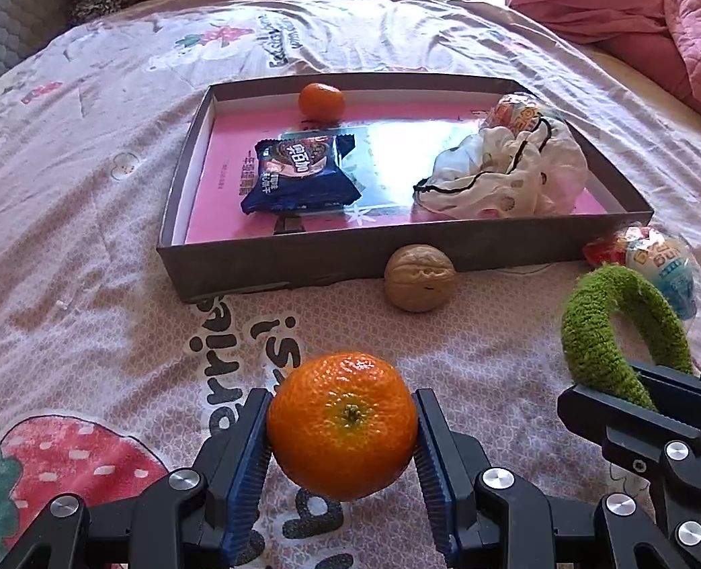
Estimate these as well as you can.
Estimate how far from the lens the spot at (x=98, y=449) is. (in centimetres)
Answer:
Approximately 13.7 cm.
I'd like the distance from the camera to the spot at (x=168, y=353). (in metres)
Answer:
Its depth is about 0.176 m.
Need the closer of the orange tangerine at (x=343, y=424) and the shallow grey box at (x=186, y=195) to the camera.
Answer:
The orange tangerine sits closer.
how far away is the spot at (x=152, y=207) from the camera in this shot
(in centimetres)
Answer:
Maybe 25.1 cm.
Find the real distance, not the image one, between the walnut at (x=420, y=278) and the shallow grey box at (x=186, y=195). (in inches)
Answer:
About 6.0 in, straight-line.
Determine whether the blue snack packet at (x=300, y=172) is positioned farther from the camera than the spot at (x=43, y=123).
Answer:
no
